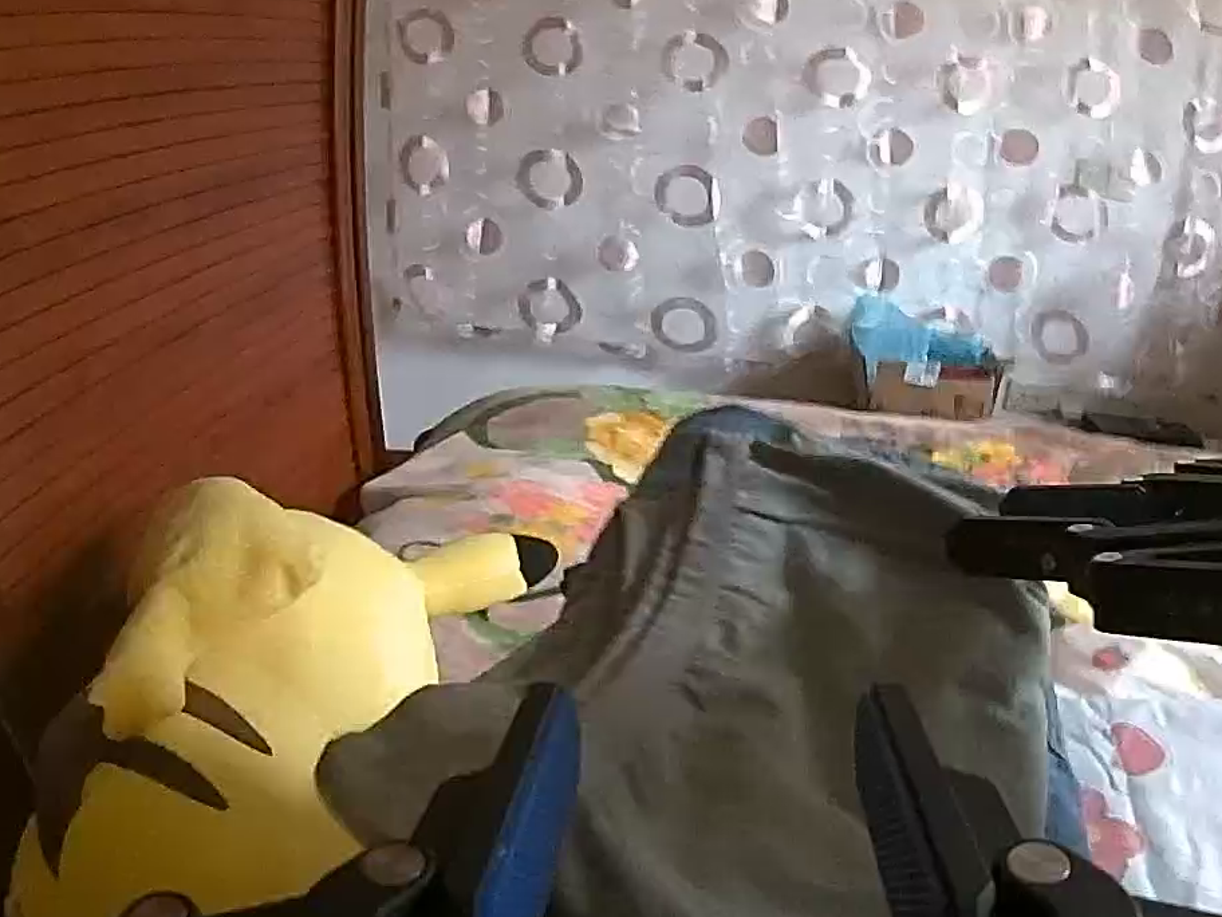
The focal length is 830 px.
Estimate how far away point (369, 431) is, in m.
1.098
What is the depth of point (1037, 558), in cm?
22.8
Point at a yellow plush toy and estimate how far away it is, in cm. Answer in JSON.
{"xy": [269, 636], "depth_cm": 43.2}
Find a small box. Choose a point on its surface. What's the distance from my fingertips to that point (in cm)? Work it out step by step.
Where the fingertips would meet: pixel (718, 709), depth ~ 13.1 cm
Small box: pixel (962, 394), depth ~ 179.2 cm
Ahead = object depth - fingertip depth = 179.2 - 13.1 = 166.1 cm
Right of the fingertips ~ 54.6 cm
Down from the fingertips ~ -26.0 cm
Total distance = sqrt(ahead**2 + right**2 + down**2) = sqrt(166.1**2 + 54.6**2 + (-26.0)**2) = 176.8 cm
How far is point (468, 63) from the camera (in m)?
1.691
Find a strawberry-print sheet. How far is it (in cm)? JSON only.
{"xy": [1193, 751], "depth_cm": 33.6}
